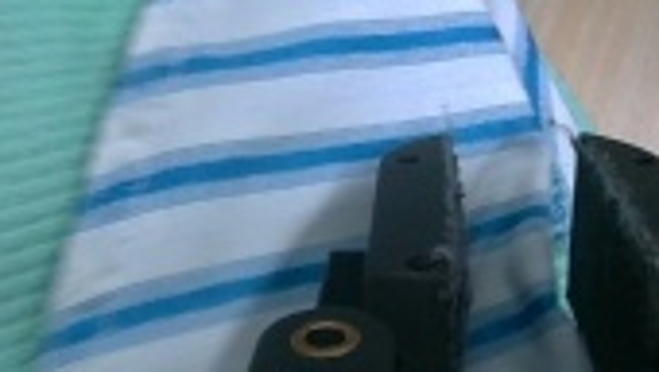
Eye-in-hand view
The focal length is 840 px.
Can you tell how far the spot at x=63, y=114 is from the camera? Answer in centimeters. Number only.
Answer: 11.8
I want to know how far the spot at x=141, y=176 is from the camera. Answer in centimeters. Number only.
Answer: 10.7
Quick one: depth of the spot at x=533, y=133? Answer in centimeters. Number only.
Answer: 12.1
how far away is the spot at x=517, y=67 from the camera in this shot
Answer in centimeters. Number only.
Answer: 13.3
